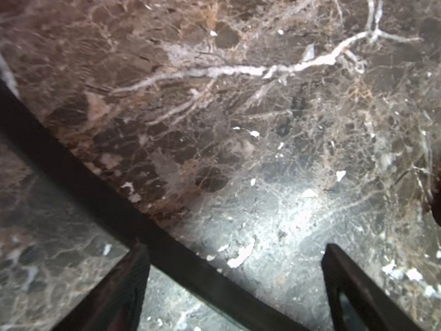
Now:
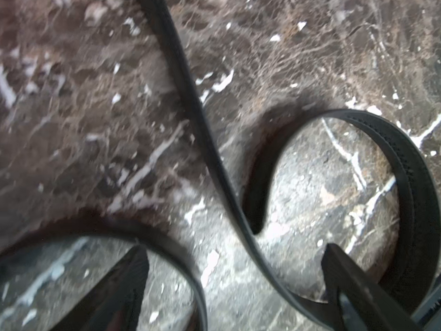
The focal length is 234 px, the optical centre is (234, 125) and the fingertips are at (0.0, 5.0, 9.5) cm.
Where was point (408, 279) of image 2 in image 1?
out of view
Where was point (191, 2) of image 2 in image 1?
[210, 154]
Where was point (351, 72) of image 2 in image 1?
[392, 230]
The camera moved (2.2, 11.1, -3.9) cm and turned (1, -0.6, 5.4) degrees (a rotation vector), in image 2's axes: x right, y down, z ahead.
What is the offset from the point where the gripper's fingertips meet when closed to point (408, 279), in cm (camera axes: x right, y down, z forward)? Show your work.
In image 1: out of view, so can't triangulate
Depth by eye ≈ 20.4 cm
Right of the camera ≈ 15.3 cm
Down from the camera ≈ 12.6 cm
From the fingertips = (right, down, depth) − fingertips = (15.3, 12.6, 20.4) − (0.0, 5.0, 9.5) = (15.3, 7.6, 10.9) cm
Between the fingers? no
